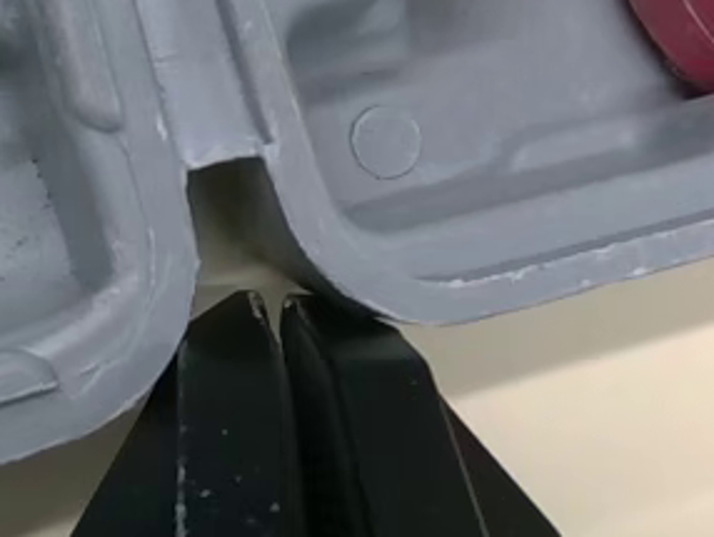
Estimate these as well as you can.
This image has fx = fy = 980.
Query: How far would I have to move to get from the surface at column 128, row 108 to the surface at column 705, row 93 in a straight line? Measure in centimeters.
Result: 7.2 centimeters.
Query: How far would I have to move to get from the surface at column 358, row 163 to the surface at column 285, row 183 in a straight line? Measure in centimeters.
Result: 2.1 centimeters.
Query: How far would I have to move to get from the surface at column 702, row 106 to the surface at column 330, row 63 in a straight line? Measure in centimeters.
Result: 4.2 centimeters.
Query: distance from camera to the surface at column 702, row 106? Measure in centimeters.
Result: 11.3 centimeters.
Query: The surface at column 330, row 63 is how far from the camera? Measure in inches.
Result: 4.0 inches.
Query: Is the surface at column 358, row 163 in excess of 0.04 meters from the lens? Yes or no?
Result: Yes.
